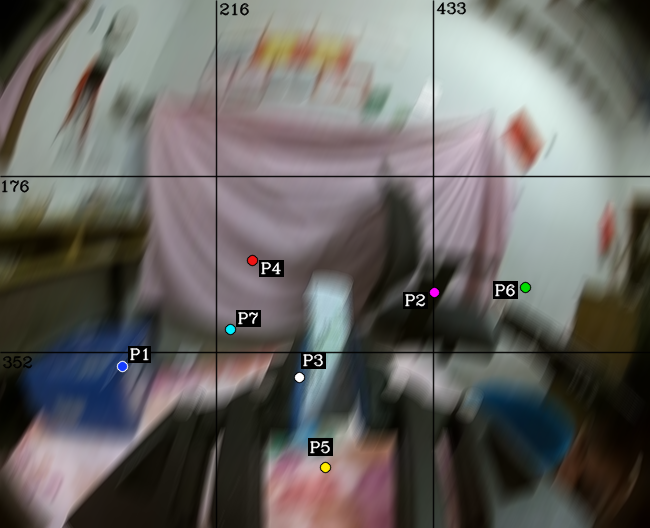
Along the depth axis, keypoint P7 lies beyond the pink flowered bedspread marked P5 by 95.4 cm.
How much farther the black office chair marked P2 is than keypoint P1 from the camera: 41.2 cm.
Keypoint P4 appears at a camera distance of 104.5 cm.
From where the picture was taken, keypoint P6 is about 126.2 cm away.
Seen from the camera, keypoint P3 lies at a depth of 8.2 cm.
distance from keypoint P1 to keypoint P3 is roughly 24.6 cm
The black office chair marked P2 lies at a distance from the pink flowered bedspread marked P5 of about 52.0 cm.
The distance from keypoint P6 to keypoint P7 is 179.4 cm.
